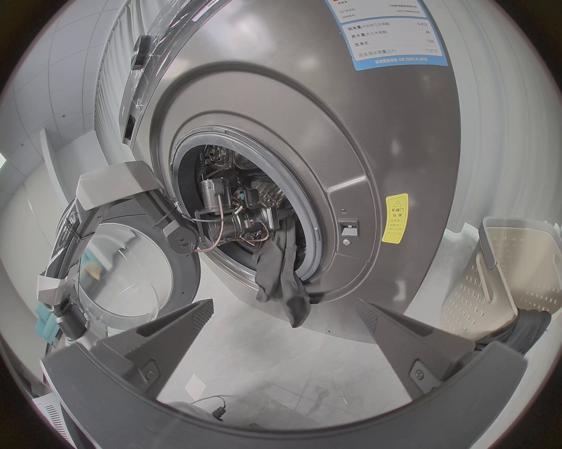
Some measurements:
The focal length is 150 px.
### How far is it from pixel 200,143 over to pixel 359,331?
[A] 362 mm
[B] 523 mm
B

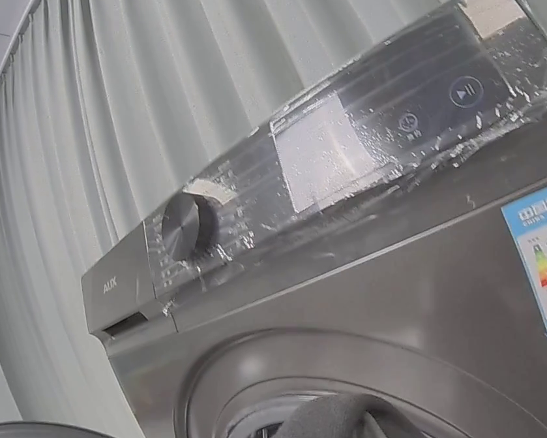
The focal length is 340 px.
### How far is it from pixel 62,332 over to pixel 542,49?
[A] 1298 mm
[B] 2173 mm
B

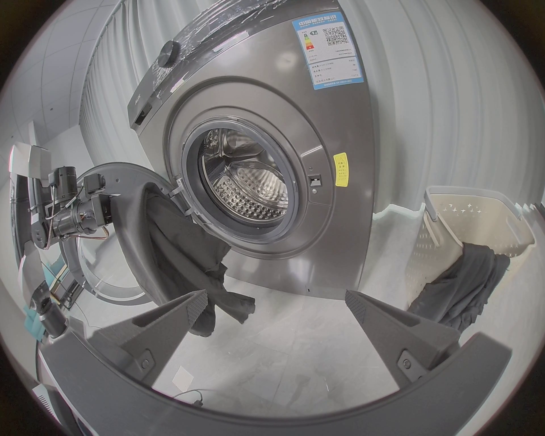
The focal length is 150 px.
### How far is it from pixel 295,275 over to pixel 266,160?
[A] 242 mm
[B] 446 mm
[C] 824 mm
B

